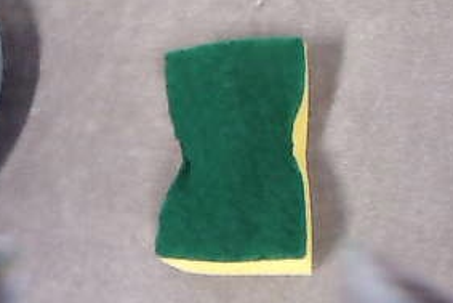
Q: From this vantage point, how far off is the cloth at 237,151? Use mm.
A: 309 mm
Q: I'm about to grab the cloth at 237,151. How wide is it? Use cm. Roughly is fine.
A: 6 cm
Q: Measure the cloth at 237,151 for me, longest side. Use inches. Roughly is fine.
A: 4 in
